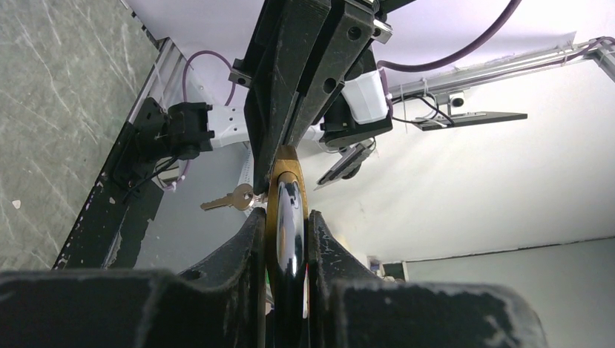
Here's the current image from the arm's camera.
Input: What's the camera depth reading for the spot at (418,230)?
[a] 3.4 metres
[b] 2.1 metres
Output: [b] 2.1 metres
Input: Is the spot at (123,128) further back in the scene than the spot at (597,297)?
[a] Yes
[b] No
Output: [b] No
Input: Now find how far the spot at (597,297) is from the spot at (583,234).
[a] 0.1 metres
[b] 0.8 metres
[c] 0.5 metres
[d] 0.3 metres
Output: [c] 0.5 metres
Input: How far away from the viewer does the spot at (579,93) sit?
[a] 0.1 metres
[b] 1.0 metres
[c] 0.3 metres
[d] 0.5 metres
Output: [b] 1.0 metres
Input: For the spot at (546,257) and the spot at (188,119), whose distance to the camera is larger?
[a] the spot at (546,257)
[b] the spot at (188,119)
Output: [a] the spot at (546,257)
